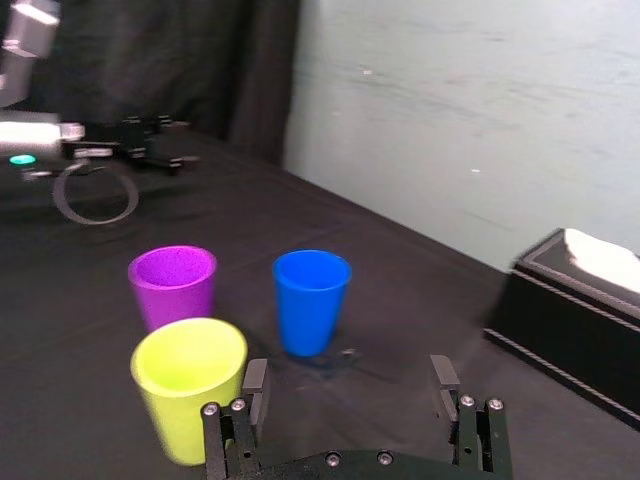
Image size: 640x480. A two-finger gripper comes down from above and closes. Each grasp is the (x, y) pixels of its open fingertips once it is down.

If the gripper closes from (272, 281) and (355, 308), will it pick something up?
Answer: Yes

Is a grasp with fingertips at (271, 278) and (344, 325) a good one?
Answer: Yes

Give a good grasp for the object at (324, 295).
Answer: [[262, 291], [357, 301]]

